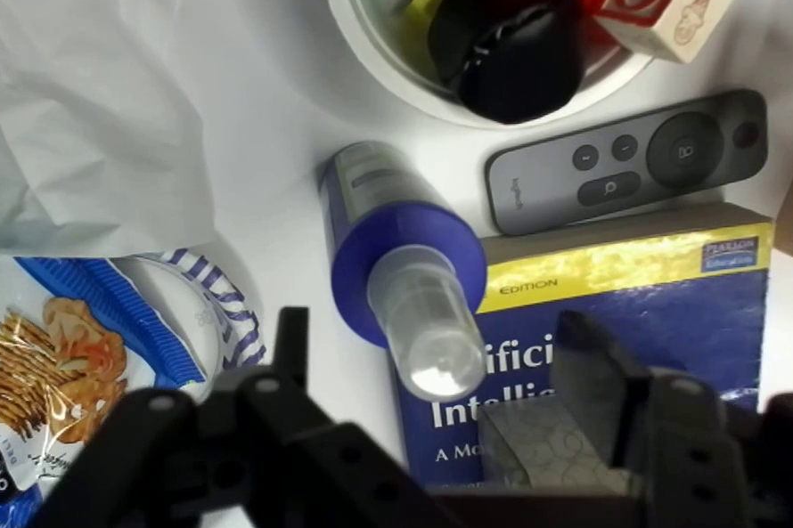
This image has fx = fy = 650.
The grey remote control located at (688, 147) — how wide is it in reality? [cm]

Best guess: 4.5 cm.

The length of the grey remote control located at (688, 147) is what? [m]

That's around 0.140 m.

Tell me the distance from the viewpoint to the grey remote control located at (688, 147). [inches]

It's about 12.8 in away.

